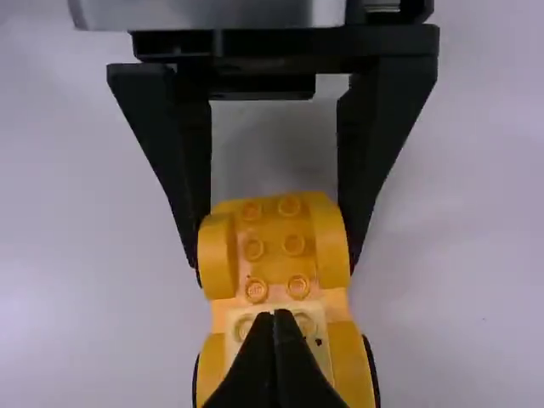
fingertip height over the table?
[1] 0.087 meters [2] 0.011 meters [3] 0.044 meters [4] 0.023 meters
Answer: 3
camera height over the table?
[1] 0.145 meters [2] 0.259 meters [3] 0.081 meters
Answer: 1
